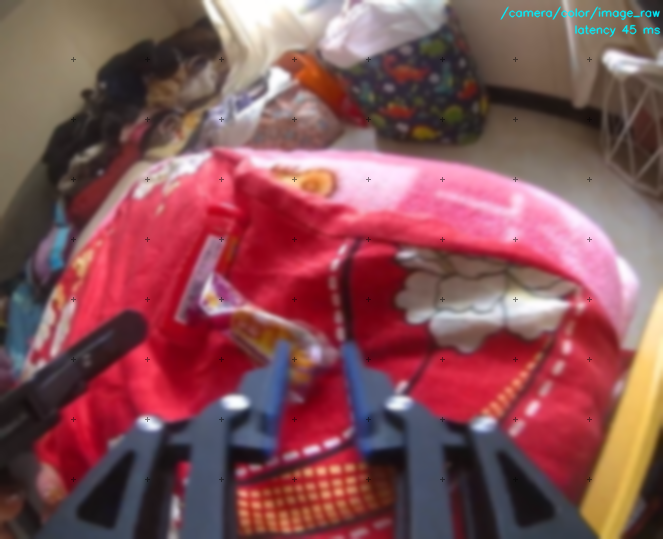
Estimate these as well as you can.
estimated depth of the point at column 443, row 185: 15.5 cm.
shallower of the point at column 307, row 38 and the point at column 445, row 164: The point at column 445, row 164.
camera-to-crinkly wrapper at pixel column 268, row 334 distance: 12.8 cm.
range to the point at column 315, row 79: 115.1 cm.
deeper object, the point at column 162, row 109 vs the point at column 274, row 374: The point at column 162, row 109.
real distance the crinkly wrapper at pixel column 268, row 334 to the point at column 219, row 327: 4.2 cm.
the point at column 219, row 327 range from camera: 15.2 cm.
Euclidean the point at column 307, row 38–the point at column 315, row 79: 28.8 cm.
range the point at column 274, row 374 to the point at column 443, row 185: 13.8 cm.
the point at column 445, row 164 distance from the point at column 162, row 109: 162.8 cm.
